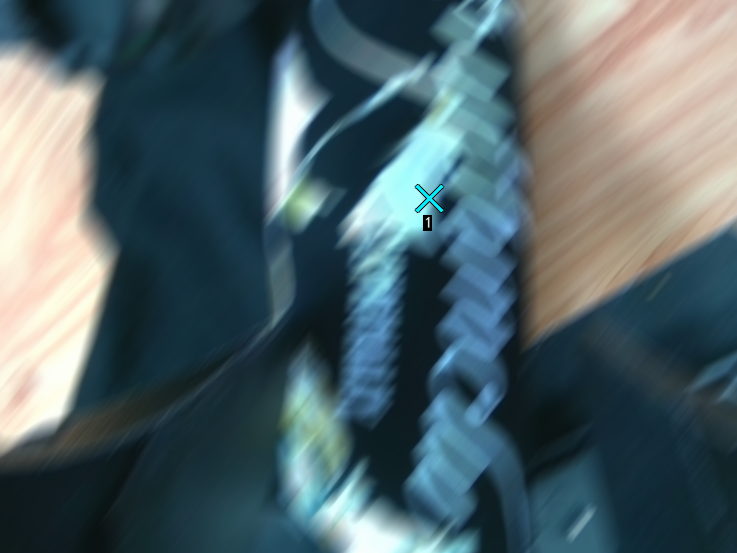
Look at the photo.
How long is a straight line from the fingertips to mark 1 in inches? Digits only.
1.5
